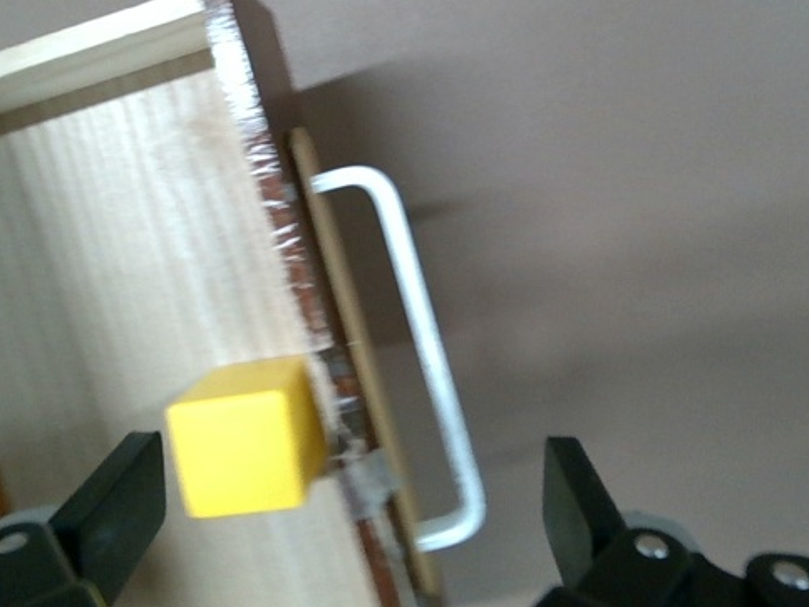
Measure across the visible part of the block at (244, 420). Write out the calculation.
Actual span: about 6.6 cm
Endpoints: (233, 364), (262, 512)
Span in pixels = sqrt((262 - 233)^2 + (512 - 364)^2) = 151 px
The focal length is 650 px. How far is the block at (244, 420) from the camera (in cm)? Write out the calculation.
Distance from the camera = focal length * actual span / span in pixels = 650 * 6.6 / 151 = 28.4 cm
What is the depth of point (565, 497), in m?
0.128
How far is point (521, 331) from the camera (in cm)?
41.2
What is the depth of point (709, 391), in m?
0.402
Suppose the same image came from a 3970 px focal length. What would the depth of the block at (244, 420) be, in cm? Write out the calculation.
Distance from the camera = focal length * actual span / span in pixels = 3970 * 6.6 / 151 = 173.5 cm
